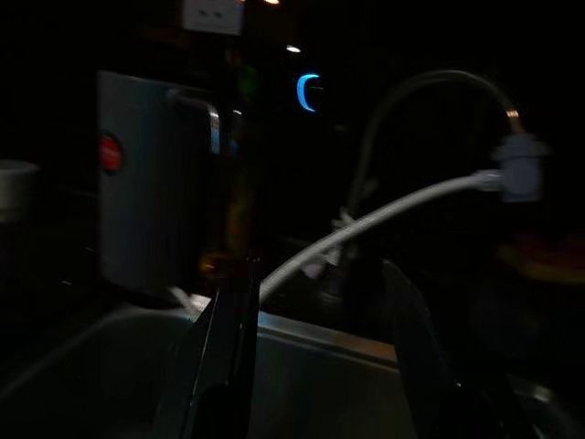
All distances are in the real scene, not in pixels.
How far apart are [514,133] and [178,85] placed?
0.327 meters

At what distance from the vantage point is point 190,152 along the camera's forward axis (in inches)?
16.33

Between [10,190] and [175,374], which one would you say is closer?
[175,374]

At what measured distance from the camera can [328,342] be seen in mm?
443

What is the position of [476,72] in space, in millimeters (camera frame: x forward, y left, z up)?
(343, -174, 132)

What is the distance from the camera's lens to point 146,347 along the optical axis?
1.420 feet

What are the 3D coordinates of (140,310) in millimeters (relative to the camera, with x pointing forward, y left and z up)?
(448, 185, -119)

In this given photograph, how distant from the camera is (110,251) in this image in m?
0.439

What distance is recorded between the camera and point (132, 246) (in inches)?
16.90

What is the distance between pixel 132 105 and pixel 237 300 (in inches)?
14.37

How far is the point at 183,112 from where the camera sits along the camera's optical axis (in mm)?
394

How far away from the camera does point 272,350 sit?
443 mm

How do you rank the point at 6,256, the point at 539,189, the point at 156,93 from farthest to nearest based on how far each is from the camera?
1. the point at 6,256
2. the point at 156,93
3. the point at 539,189

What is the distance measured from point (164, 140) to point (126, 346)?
0.240 m

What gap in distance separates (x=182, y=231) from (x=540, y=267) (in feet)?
1.367

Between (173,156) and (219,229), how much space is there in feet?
0.360

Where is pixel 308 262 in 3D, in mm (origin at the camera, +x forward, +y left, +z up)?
(354, -17, -48)

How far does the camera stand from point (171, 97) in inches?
15.05

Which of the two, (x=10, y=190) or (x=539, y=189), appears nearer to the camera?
(x=539, y=189)

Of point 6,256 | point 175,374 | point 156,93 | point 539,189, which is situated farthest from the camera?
point 6,256

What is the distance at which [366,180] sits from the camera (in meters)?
0.451

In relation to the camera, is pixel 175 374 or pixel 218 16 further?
pixel 218 16

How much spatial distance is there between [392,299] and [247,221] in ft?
1.274
